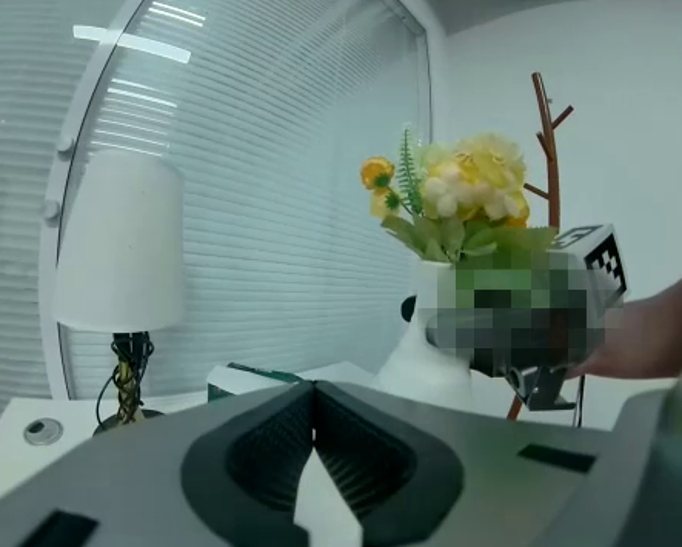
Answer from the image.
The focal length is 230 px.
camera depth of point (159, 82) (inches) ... 10.8
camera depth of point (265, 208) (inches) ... 18.3
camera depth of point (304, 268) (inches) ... 21.8
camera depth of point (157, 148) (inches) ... 11.9
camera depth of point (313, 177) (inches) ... 21.2
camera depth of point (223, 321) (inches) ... 16.9
